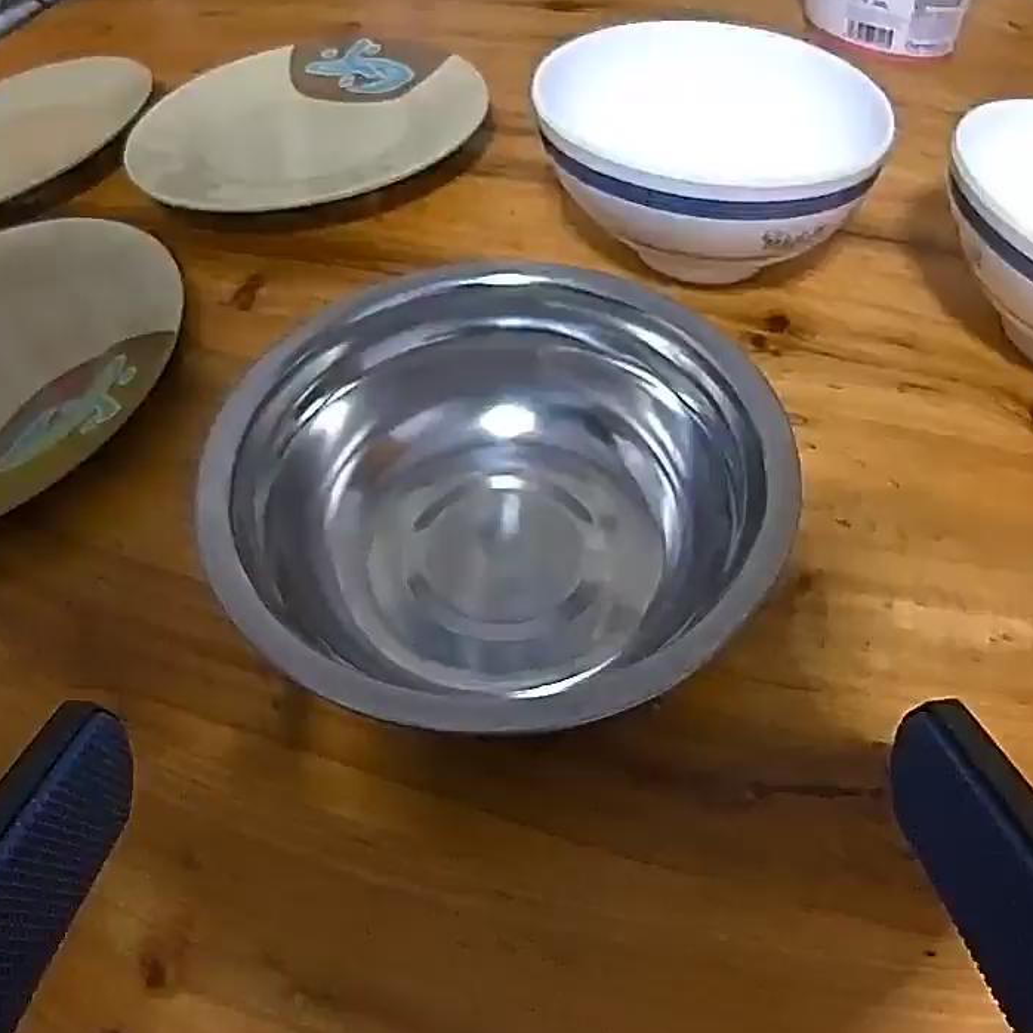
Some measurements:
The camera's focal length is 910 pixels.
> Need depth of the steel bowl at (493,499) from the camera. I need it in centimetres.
23
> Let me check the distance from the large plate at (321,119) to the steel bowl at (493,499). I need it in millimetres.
217
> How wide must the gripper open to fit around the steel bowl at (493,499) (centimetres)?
13
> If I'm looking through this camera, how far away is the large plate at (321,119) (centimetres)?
37
